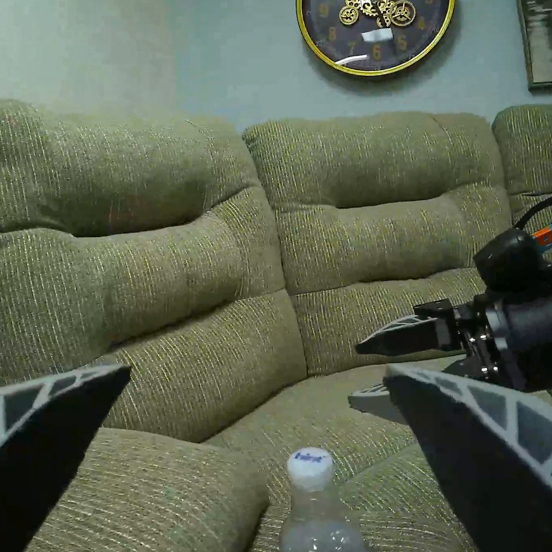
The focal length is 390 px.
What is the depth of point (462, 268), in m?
0.993
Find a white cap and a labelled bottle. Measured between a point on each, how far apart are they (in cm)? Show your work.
White cap: pixel (311, 464), depth: about 28.2 cm
Labelled bottle: pixel (322, 545), depth: about 27.7 cm
Gap across the image: about 6.6 cm
Depth gap = 28.2 - 27.7 = 0.5 cm
Distance = sqrt(gap across the image^2 + depth gap^2) = sqrt(6.6^2 + 0.5^2) = 6.6 cm
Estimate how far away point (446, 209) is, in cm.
101.5
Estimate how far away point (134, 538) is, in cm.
27.0
